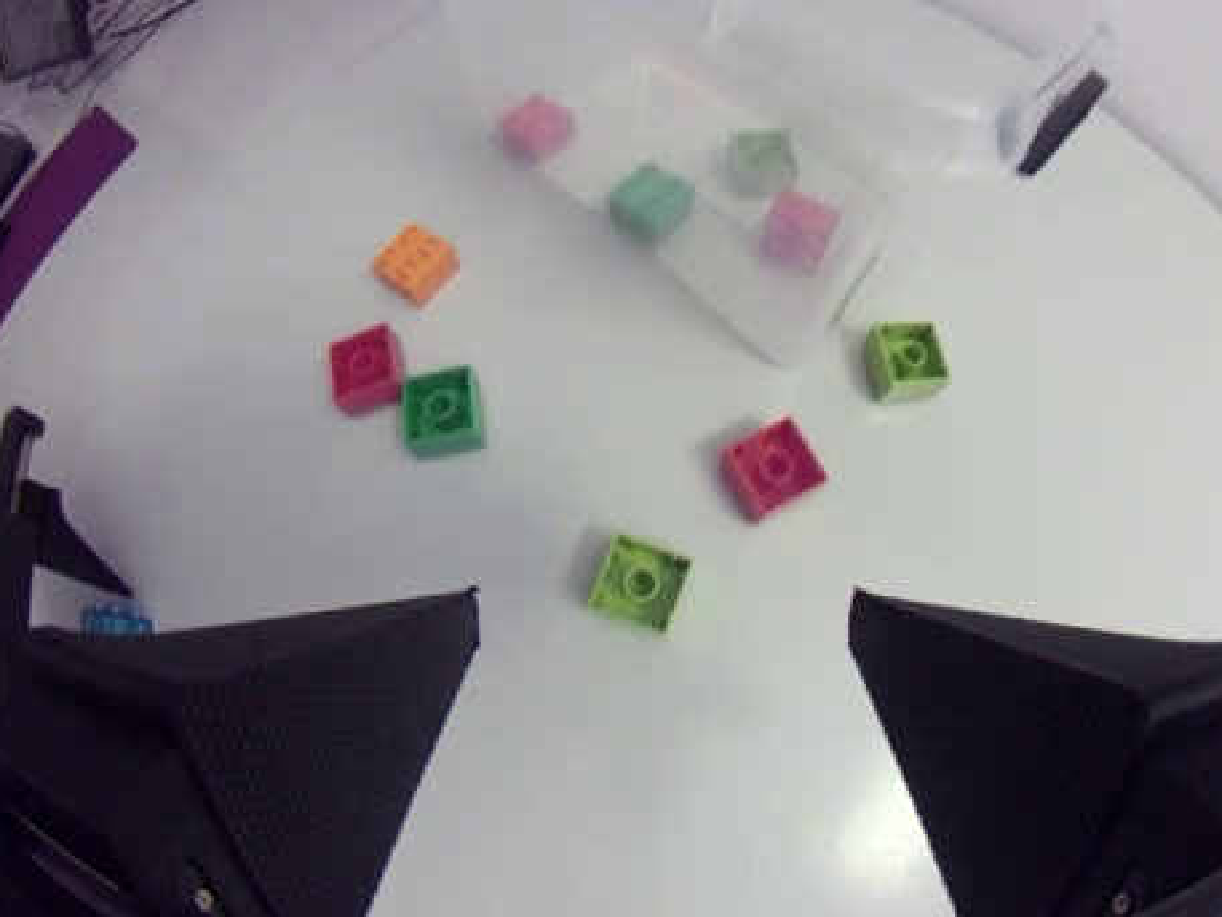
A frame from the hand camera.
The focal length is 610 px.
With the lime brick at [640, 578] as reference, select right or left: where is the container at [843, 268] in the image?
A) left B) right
B
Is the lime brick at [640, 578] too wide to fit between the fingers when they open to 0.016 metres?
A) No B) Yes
B
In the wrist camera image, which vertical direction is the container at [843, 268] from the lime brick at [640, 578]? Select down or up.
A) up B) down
A
